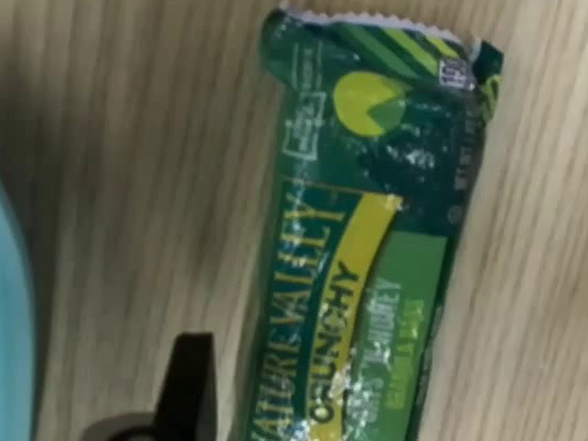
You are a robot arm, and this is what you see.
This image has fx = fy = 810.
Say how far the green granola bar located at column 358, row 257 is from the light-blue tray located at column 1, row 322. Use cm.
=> 8.2 cm
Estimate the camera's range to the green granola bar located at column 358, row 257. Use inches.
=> 6.4 in
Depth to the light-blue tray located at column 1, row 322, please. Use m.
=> 0.179 m
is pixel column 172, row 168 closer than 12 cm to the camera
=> no
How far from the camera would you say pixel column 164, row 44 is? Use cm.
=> 17.4 cm
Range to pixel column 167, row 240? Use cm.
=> 18.5 cm
